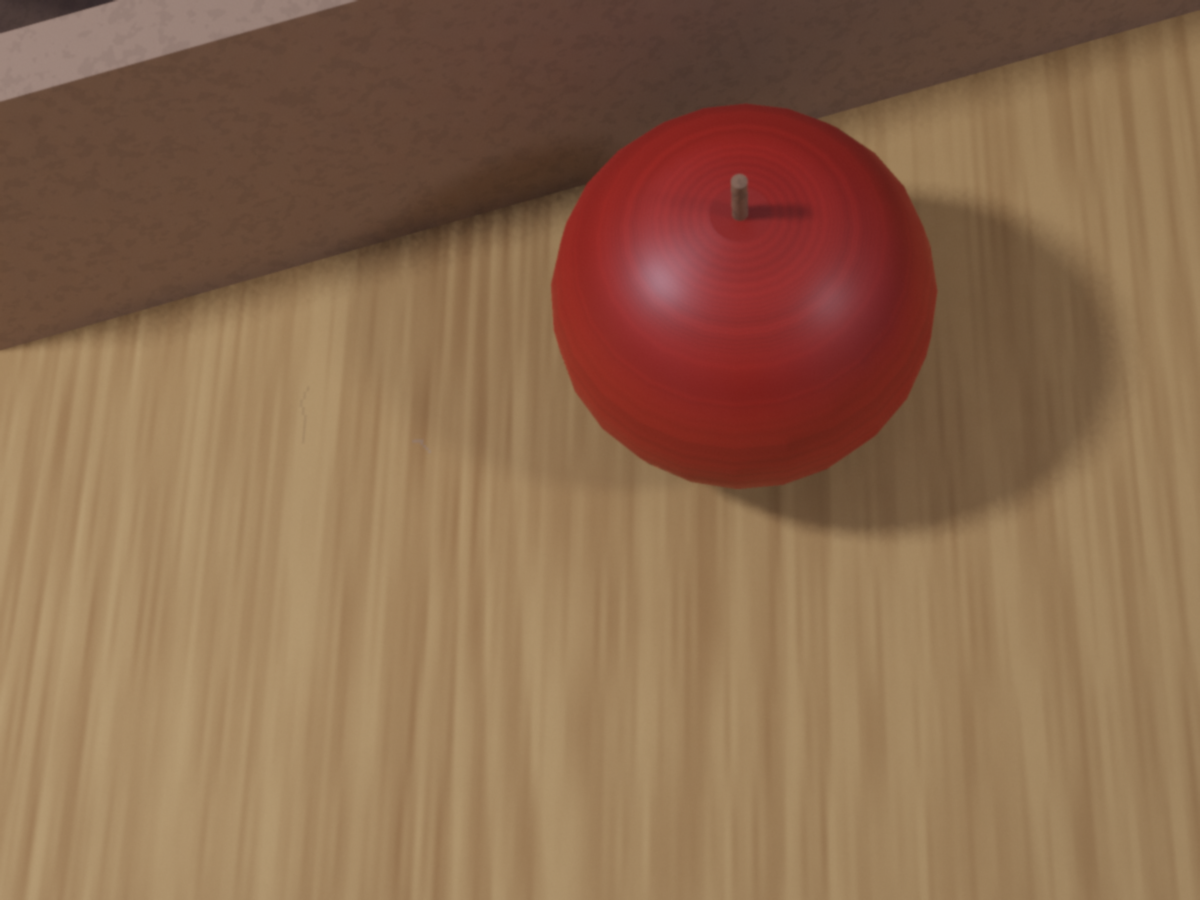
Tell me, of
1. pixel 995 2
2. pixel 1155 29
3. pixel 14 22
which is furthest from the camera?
pixel 14 22

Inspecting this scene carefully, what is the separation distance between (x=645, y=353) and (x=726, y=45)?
0.07 m

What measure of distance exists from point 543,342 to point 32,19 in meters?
0.14

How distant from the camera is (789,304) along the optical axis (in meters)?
0.25

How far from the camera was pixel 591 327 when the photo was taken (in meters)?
0.26

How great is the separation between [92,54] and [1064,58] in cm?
18.9

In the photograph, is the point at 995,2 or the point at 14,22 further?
the point at 14,22

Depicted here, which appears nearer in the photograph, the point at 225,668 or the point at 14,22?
the point at 225,668

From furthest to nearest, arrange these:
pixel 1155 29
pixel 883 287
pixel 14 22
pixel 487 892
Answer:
pixel 14 22
pixel 1155 29
pixel 487 892
pixel 883 287

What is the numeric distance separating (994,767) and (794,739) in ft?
0.11

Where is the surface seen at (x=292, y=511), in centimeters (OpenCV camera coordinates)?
(-5.9, 1.2, 30.5)

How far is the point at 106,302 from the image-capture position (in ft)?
1.04

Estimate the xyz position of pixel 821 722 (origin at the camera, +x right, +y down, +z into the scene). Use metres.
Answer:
(0.039, 0.048, 0.282)

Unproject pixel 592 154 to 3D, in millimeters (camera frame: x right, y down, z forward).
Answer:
(-1, -58, 314)

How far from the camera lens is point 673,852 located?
0.908 ft

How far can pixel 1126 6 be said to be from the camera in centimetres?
31.5

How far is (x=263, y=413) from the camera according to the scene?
1.025 ft

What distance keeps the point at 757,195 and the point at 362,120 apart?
0.08m

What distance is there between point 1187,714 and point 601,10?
0.518 ft

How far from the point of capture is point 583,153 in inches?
12.30

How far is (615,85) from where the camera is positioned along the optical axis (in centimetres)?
29.4

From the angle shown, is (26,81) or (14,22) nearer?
(26,81)

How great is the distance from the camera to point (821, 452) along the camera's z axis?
0.861ft
